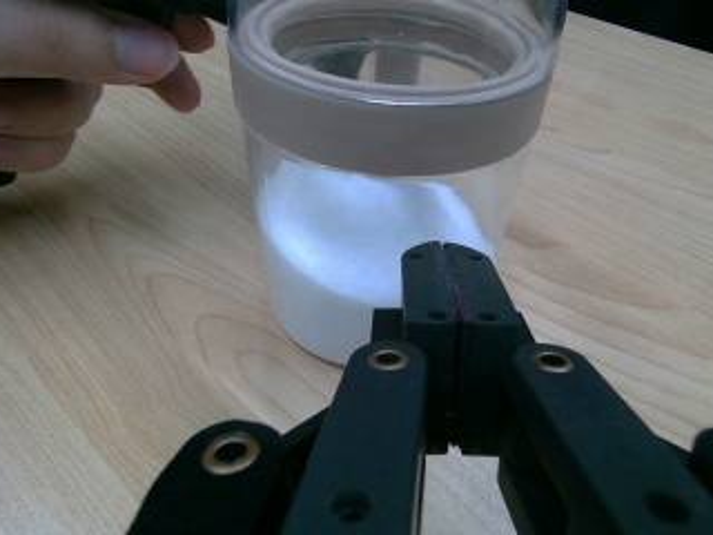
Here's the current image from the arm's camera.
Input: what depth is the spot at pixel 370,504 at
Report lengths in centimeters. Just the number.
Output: 4.8
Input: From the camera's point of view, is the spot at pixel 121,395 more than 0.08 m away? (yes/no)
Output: Yes
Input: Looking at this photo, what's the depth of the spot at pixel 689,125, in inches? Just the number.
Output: 11.3
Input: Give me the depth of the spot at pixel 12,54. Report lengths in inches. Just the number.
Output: 5.6
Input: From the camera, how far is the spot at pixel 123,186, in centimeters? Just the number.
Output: 22.5
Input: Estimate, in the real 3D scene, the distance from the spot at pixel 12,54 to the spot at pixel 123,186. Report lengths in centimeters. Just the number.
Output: 8.6
